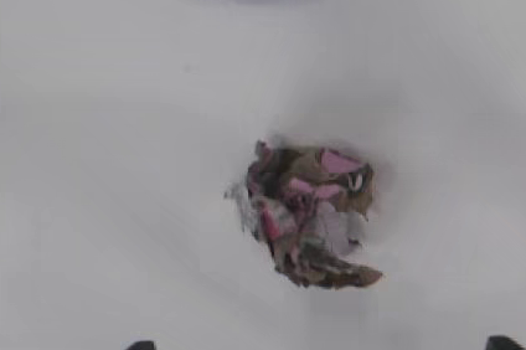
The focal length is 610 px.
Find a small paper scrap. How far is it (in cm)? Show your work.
Pixel: (298, 196)
Endpoints: (299, 284), (311, 148)
Apparent size = sqrt((311 - 299)^2 + (284 - 148)^2) = 137 px
Actual size ≈ 3.8 cm
Depth = focal length * actual size / apparent size = 610 * 3.8 / 137 = 16.9 cm
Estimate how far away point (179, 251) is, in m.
0.192
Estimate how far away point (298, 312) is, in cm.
19.7
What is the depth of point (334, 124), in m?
0.175
